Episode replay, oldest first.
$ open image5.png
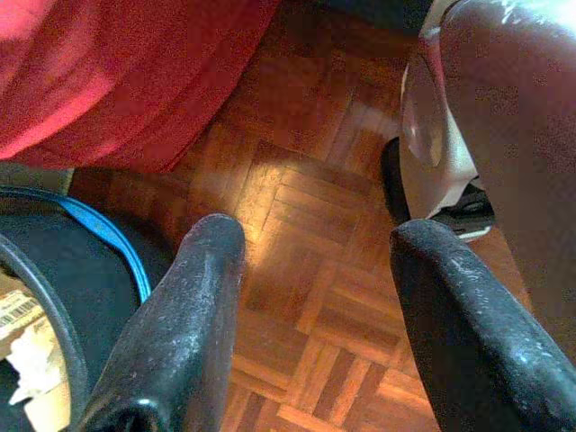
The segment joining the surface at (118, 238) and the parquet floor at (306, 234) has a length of 10.4 in.
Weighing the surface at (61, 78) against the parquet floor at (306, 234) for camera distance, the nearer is the surface at (61, 78).
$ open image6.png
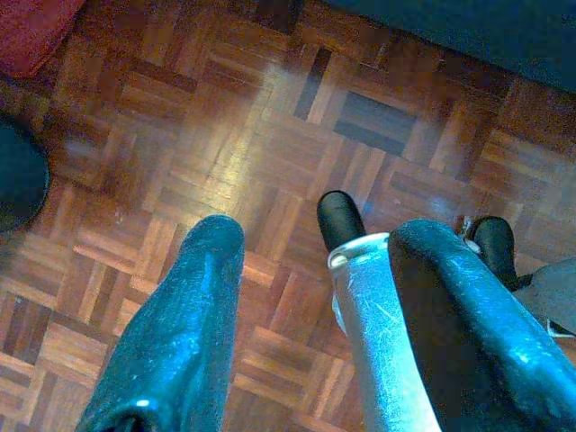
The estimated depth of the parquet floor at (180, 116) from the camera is 26.2 in.
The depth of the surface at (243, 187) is 26.3 in.
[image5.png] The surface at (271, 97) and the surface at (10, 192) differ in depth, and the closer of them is the surface at (10, 192).
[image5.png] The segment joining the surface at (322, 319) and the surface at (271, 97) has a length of 13.5 in.
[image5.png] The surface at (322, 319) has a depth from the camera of 22.1 in.
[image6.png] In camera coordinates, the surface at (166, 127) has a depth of 26.3 in.
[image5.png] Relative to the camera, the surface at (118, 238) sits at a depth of 15.2 in.
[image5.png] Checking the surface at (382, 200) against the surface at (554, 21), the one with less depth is the surface at (554, 21).
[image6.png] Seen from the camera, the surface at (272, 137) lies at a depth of 25.9 in.
